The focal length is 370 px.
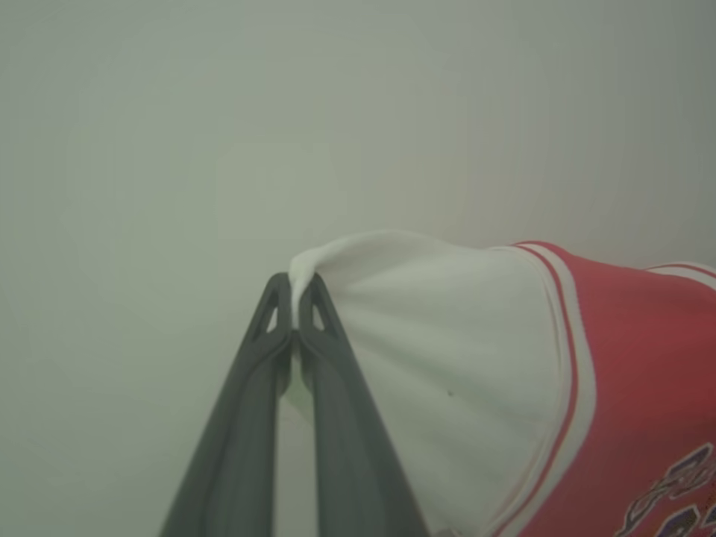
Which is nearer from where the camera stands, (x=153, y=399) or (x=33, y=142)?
(x=33, y=142)

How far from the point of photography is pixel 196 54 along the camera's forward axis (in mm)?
255

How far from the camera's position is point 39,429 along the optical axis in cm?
26.2

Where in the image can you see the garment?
[656, 359]

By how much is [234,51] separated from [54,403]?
31.5cm

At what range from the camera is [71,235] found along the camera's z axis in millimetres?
250

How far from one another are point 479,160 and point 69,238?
342 millimetres

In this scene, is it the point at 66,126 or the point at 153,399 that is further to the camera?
the point at 153,399

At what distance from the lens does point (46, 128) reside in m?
0.236

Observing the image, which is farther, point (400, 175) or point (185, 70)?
point (400, 175)

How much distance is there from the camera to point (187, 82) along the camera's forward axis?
10.09 inches

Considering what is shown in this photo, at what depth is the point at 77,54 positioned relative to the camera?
233mm

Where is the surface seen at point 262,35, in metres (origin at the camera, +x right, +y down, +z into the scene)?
(-0.073, -0.179, 0.264)

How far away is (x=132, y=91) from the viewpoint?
0.247 m

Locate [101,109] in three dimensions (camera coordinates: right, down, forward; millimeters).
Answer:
(-192, -120, 244)

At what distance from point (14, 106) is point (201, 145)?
0.139 meters

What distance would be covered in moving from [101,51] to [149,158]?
0.085 m

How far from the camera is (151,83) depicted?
0.820 feet
